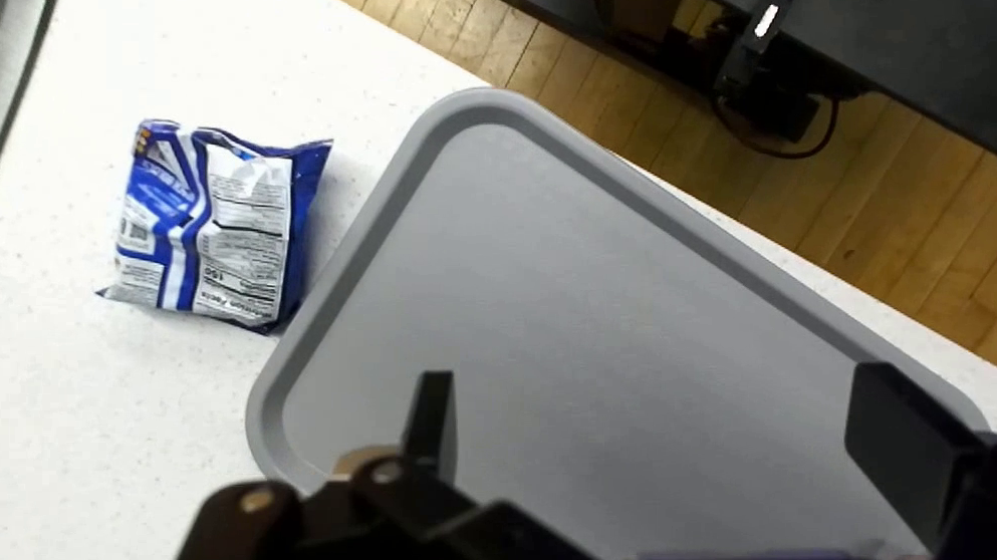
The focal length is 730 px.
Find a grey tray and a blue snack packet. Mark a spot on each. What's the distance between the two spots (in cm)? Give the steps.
Grey tray: at (649, 358), depth ≈ 46.6 cm
Blue snack packet: at (211, 258), depth ≈ 44.2 cm
Offset in the image plane ≈ 27.6 cm
Depth offset = 46.6 - 44.2 = 2.4 cm
Straight-line distance = sqrt(offset in the image plane^2 + depth offset^2) = sqrt(27.6^2 + 2.4^2) = 27.7 cm
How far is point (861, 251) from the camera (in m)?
1.29
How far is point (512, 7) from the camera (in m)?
1.29
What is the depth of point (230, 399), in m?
0.51
